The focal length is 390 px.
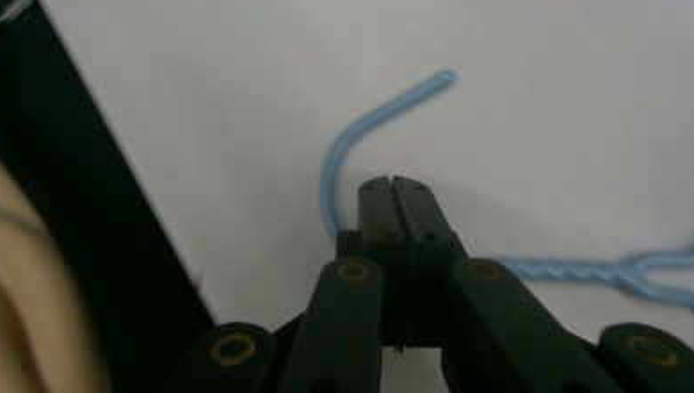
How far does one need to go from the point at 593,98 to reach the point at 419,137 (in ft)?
0.179

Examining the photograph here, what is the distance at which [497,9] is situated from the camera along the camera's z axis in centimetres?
12.2

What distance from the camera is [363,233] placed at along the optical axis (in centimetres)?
7.7

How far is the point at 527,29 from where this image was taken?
0.395 ft

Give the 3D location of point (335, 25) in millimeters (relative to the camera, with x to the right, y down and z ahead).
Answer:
(-4, -58, 132)

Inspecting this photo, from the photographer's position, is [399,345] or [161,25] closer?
[399,345]

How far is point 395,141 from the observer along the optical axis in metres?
0.128

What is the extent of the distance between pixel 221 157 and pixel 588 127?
12.2cm

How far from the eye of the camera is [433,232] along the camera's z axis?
76 mm

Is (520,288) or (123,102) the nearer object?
(520,288)

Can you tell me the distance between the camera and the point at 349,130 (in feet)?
0.430

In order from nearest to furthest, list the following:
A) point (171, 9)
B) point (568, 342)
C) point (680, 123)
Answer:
point (568, 342) → point (680, 123) → point (171, 9)

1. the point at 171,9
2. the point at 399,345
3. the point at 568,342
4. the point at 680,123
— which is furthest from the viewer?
the point at 171,9

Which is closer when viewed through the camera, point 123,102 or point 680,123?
point 680,123

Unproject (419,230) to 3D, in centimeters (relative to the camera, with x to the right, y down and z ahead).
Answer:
(1.4, 0.7, 7.6)

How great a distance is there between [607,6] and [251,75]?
11.7 cm

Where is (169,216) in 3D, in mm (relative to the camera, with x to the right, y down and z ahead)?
(-65, 7, 142)

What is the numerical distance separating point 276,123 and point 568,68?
0.317 feet

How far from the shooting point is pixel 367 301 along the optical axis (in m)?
0.062

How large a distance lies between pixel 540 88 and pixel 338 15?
70 mm

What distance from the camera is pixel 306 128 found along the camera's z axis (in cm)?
13.4

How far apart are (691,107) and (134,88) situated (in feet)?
0.612

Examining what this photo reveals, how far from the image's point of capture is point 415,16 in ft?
0.416
